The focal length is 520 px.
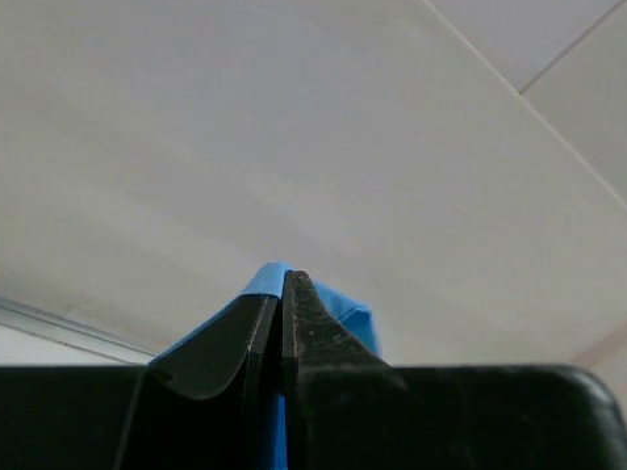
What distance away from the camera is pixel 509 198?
65.8 cm

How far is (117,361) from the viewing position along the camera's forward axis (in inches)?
26.74

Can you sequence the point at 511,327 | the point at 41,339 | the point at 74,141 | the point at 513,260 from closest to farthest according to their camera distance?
the point at 74,141 → the point at 41,339 → the point at 513,260 → the point at 511,327

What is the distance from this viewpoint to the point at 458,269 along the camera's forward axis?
0.728 metres

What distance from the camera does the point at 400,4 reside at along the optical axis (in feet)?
1.544

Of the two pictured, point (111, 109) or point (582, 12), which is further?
point (582, 12)

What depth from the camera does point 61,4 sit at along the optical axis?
0.418 meters

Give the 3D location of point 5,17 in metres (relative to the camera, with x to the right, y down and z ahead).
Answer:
(-0.258, -0.182, 0.417)

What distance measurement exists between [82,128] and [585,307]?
79.1 cm

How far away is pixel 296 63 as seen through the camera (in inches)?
19.20

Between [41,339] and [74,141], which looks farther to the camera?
[41,339]

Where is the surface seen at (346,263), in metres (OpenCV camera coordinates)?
(0.043, 0.037, 0.681)

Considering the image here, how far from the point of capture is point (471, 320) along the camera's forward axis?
2.667 ft

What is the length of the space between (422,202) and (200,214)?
0.269 m

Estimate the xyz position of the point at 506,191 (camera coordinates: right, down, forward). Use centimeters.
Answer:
(24.3, -5.6, 64.9)

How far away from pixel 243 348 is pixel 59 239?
566 millimetres

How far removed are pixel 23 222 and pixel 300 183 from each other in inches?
12.18

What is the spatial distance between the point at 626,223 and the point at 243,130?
559mm

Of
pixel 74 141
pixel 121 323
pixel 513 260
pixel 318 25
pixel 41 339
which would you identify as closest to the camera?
pixel 318 25

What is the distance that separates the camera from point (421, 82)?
1.724ft

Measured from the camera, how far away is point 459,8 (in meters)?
0.497

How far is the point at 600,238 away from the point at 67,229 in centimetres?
70.8

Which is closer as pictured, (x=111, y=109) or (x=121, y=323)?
(x=111, y=109)
